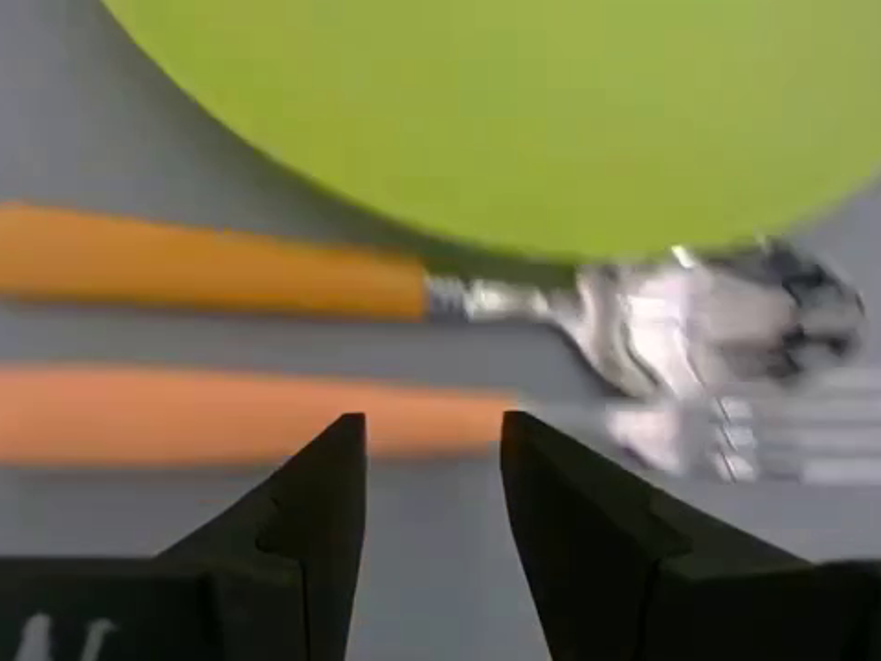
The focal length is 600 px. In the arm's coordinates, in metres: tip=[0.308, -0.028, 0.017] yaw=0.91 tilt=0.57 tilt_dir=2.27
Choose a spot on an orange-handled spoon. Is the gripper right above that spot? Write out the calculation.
Orange-handled spoon: pixel (189, 267)
Spot straight below the gripper: (409, 437)
Error right in the picture ≈ -0.048 m
Error up in the picture ≈ 0.035 m
Picture right, in the arm's axes = (cos(yaw), sin(yaw)) = (cos(0.91), sin(0.91)) = (0.614, 0.790)
Picture up, in the arm's axes = (-sin(yaw), cos(yaw)) = (-0.790, 0.614)
Move = error right × picture right + error up × picture up = -0.048 × (0.614, 0.790) + 0.035 × (-0.790, 0.614) = (-0.057, -0.016) m
Goal = tip + move = (0.308, -0.028) + (-0.057, -0.016) = (0.251, -0.044) m
Distance to move = √((-0.057)² + (-0.016)²) = 0.059 m
Lined up (within 0.02 m)? 0.059 ≥ 0.02, so no
